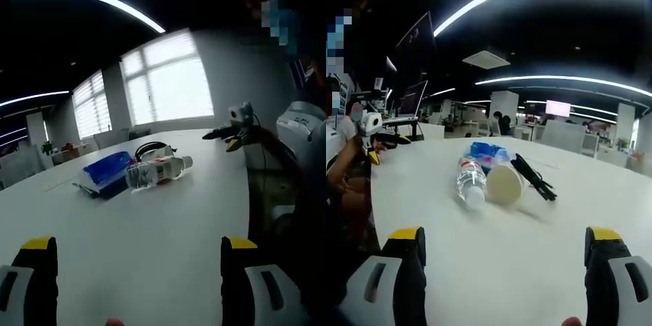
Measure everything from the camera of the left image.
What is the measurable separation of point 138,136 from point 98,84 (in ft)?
6.695

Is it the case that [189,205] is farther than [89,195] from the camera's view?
No

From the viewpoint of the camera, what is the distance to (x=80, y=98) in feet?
12.407

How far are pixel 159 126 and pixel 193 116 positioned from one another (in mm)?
768

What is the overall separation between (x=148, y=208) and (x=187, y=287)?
16.3cm

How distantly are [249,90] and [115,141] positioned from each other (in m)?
2.229

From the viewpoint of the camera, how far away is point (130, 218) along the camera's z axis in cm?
22.3

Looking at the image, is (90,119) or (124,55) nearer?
(124,55)

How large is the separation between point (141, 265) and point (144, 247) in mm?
29

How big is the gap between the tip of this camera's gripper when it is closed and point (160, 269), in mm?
59

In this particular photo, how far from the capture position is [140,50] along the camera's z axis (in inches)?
94.88

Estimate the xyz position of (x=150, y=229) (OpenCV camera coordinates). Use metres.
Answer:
(-0.016, 0.096, 0.192)

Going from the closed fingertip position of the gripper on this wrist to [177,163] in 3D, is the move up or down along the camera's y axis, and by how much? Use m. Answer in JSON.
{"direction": "up", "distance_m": 0.058}

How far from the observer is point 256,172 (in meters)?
2.117

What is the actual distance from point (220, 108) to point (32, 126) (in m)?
6.431

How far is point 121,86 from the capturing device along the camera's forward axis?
2894 mm

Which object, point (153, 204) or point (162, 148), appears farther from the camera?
point (162, 148)

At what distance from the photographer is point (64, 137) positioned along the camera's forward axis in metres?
4.867

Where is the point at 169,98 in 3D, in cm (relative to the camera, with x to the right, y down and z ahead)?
(15.3, -124.5, 257.6)

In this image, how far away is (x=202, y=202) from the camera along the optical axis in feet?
0.798

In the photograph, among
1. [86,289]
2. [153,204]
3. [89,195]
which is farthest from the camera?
[89,195]

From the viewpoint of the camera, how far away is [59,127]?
191.86 inches

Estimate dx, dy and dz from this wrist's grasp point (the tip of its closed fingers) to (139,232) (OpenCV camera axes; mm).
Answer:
(-13, 41, 70)

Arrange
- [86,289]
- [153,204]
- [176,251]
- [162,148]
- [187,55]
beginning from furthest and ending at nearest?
[187,55] → [162,148] → [153,204] → [176,251] → [86,289]

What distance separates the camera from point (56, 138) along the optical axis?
17.249 feet

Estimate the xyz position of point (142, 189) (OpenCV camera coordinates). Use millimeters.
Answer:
(-48, 62, 327)

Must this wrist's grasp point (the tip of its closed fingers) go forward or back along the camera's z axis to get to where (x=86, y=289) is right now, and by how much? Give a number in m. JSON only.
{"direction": "back", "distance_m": 0.028}
